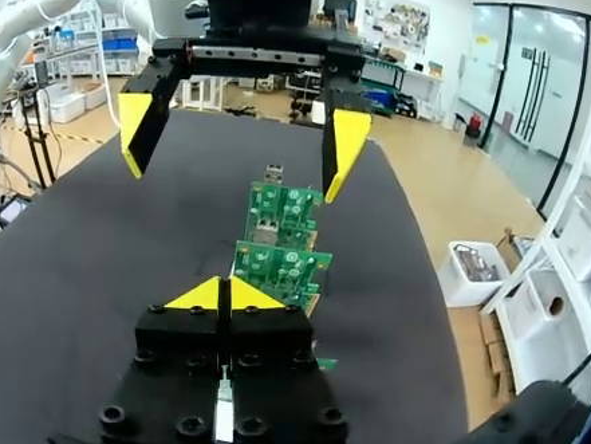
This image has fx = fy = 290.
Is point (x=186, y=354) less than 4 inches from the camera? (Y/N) Y
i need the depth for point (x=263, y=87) I'd estimate 140.6 inches.
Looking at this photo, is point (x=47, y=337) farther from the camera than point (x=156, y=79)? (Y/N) Y
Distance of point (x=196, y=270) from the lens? Around 13.1 inches.
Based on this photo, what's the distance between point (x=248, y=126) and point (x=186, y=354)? Somewhere around 27.4 inches.
